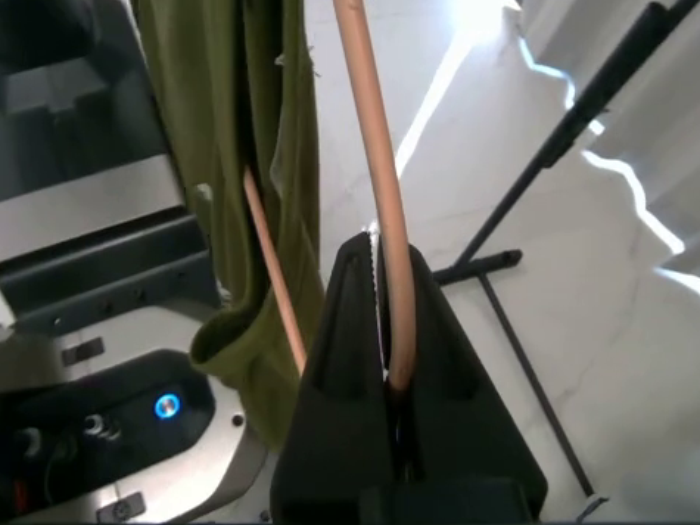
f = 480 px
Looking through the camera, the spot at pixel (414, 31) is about 162 centimeters away.
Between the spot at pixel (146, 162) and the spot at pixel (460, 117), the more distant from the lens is the spot at pixel (460, 117).
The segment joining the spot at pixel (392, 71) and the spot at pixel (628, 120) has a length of 71 centimeters.
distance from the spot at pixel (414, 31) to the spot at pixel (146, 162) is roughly 149 centimeters
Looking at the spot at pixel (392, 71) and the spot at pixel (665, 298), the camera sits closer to the spot at pixel (665, 298).
